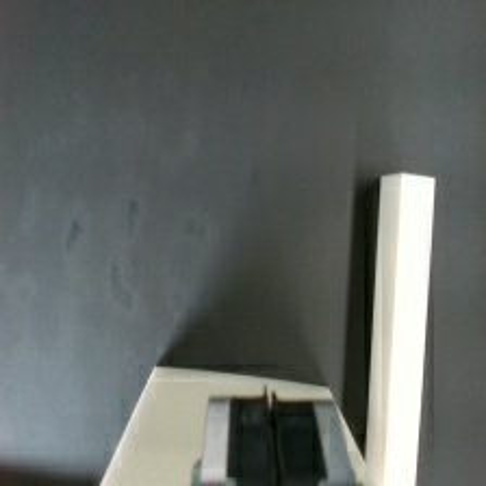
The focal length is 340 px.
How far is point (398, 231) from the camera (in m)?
0.20
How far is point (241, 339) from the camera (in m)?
0.23
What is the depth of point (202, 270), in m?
0.23
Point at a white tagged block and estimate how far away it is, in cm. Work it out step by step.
Pixel: (404, 246)
Opposite edges: (374, 329), (424, 331)
Size in the image = √((424 - 374)² + (331 - 329)²) = 50 px
Physical size ≈ 3.0 cm
Distance = focal length · physical size / size in the image = 340 · 3.0 / 50 = 20.4 cm
